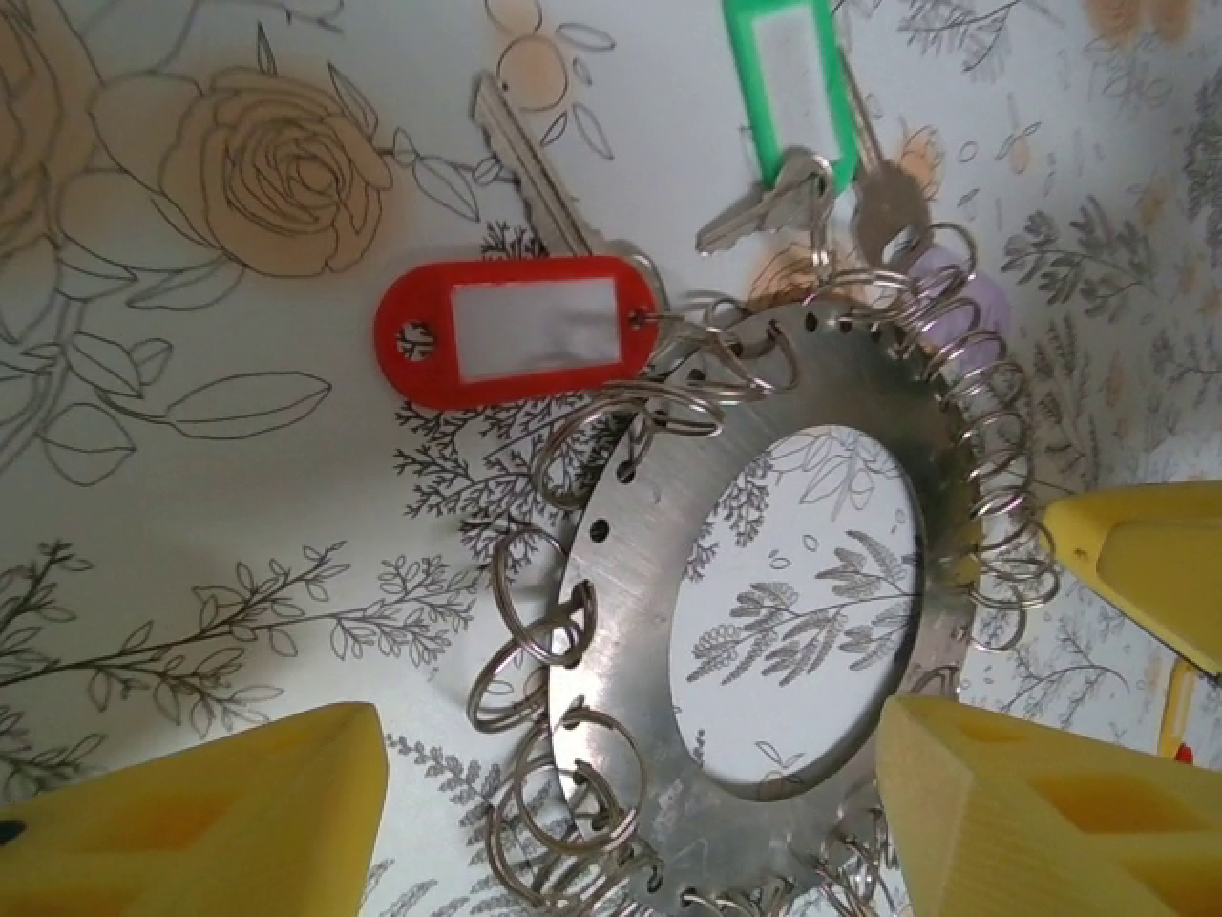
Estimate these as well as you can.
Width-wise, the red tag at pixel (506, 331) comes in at 0.8 inches.
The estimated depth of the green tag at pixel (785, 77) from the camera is 5.8 inches.
